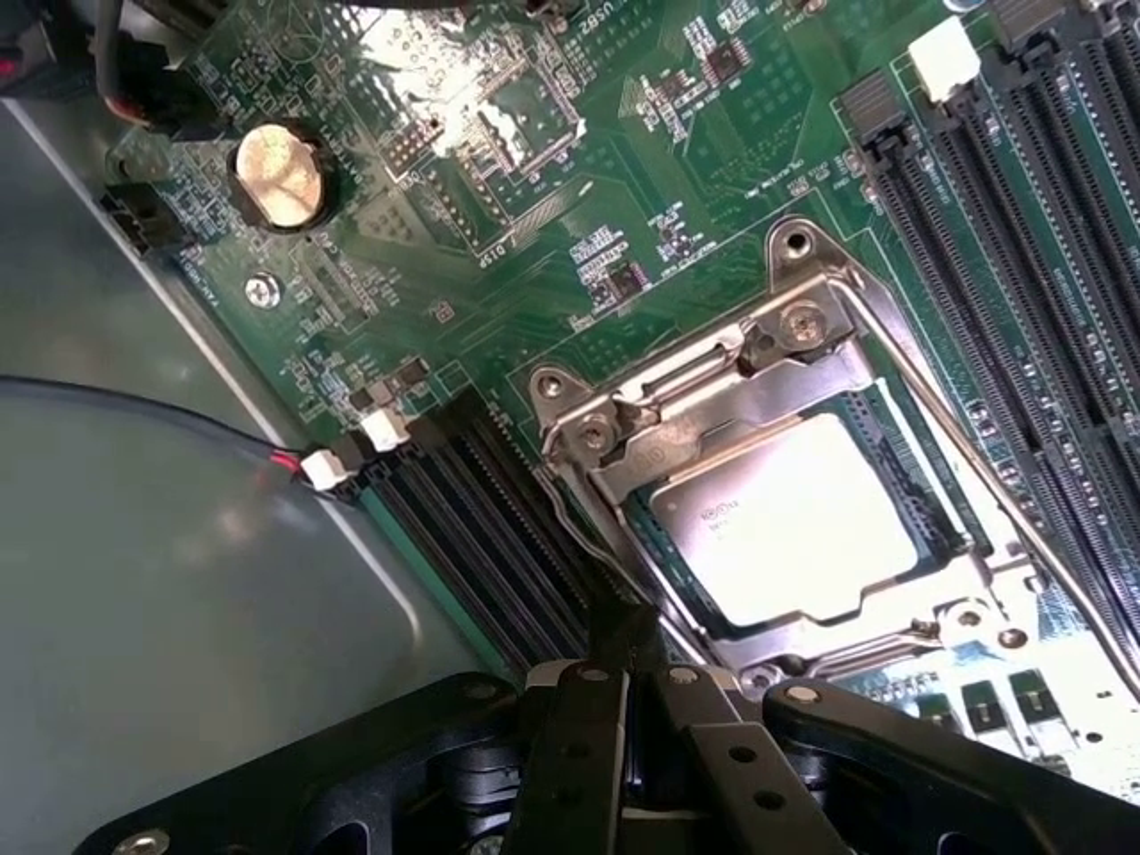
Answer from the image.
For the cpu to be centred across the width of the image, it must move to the left.
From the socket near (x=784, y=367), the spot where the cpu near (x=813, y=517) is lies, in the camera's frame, 0.009 m right, 0.029 m down and 0.010 m forward.
